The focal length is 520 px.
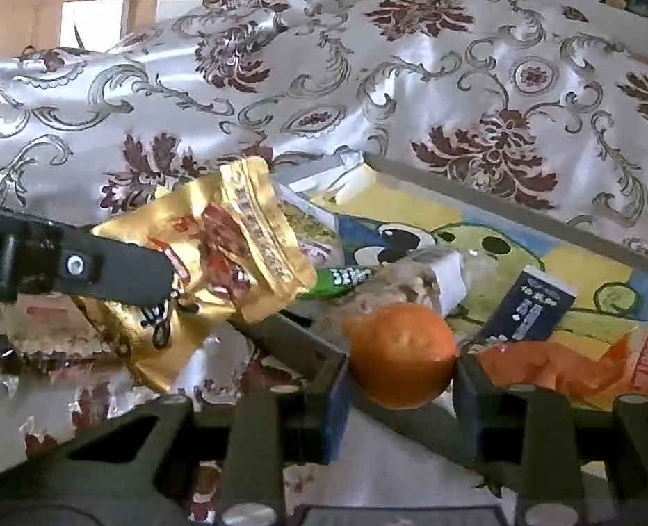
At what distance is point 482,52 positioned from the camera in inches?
24.10

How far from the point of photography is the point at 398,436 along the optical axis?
227mm

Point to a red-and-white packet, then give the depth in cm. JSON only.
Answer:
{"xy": [53, 322], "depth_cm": 22.2}

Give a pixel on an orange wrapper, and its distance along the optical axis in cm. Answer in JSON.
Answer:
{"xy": [569, 364], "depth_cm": 22.5}

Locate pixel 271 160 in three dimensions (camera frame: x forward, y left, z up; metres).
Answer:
(0.490, 0.052, 0.098)

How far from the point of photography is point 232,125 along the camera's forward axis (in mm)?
534

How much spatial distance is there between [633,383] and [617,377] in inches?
0.72

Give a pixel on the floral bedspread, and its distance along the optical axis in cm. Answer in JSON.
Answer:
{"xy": [464, 94], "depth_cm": 57.9}

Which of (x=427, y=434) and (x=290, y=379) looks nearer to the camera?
(x=427, y=434)

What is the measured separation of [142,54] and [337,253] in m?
0.296

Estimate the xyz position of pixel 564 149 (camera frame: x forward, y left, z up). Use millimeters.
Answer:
(529, -269, 129)

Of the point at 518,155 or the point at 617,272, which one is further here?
the point at 518,155

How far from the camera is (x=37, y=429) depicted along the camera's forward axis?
0.666ft

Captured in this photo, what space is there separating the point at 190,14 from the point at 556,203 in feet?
1.930

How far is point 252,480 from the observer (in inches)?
2.61

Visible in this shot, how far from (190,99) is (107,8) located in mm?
345

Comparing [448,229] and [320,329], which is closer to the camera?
[320,329]

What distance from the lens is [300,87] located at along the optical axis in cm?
59.4

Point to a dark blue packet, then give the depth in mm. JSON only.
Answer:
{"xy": [526, 307], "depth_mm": 319}

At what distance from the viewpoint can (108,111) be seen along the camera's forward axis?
0.417m

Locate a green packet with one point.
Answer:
(338,276)

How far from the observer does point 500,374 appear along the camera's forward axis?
0.227 metres
